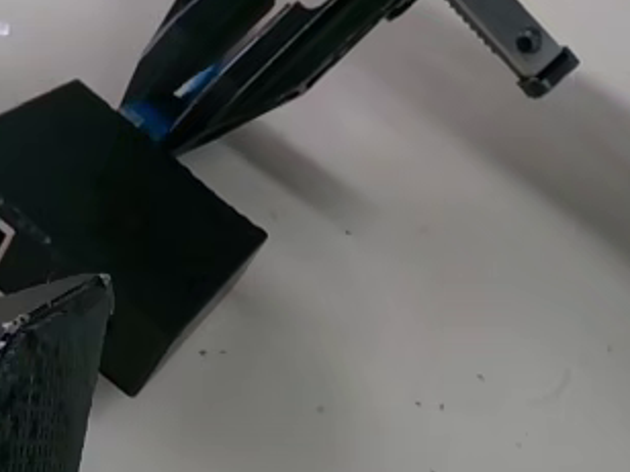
pixel (610,152) distance from viewpoint	10.8 inches
real distance pixel (475,174) to pixel (612,144)	2.8 inches
pixel (318,442) camera distance	6.5 inches
d(pixel (289,311), pixel (610,152))	5.8 inches
